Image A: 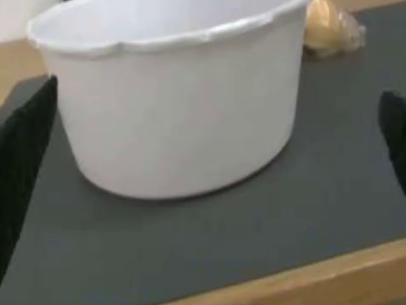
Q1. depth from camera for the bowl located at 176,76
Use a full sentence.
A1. The bowl located at 176,76 sits 253 millimetres from the camera.

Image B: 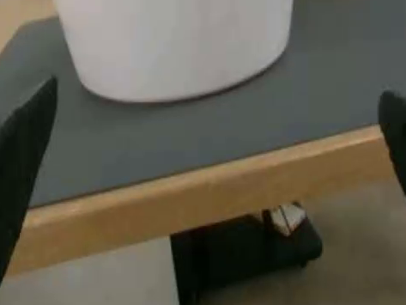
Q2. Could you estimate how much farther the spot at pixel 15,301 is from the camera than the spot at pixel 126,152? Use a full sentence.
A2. The spot at pixel 15,301 is farther from the camera than the spot at pixel 126,152 by 787 millimetres.

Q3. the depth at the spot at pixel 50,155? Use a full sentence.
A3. The z-distance from the camera to the spot at pixel 50,155 is 280 millimetres.

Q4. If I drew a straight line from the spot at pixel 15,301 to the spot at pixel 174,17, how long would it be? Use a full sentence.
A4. Taking depth into account, the spot at pixel 15,301 and the spot at pixel 174,17 are 975 millimetres apart.

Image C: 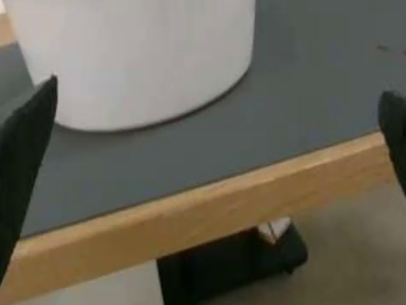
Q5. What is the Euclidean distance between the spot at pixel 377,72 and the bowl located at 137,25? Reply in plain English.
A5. Straight-line distance, the spot at pixel 377,72 to the bowl located at 137,25: 188 millimetres.

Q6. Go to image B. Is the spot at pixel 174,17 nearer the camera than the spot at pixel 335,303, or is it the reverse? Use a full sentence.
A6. When the spot at pixel 174,17 and the spot at pixel 335,303 are compared by distance to the camera, the closer is the spot at pixel 174,17.

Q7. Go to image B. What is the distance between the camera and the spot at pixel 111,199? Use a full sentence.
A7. The depth of the spot at pixel 111,199 is 244 millimetres.

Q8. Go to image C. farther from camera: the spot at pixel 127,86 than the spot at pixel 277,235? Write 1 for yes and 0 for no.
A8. 0

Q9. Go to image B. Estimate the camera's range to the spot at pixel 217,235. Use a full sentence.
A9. The camera sees the spot at pixel 217,235 at a depth of 1345 millimetres.

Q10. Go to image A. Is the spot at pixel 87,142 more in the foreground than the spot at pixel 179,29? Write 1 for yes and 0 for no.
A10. 1

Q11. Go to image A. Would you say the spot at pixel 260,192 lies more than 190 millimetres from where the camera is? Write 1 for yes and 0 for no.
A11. 1

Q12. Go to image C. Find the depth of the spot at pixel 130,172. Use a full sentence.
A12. The spot at pixel 130,172 sits 274 millimetres from the camera.

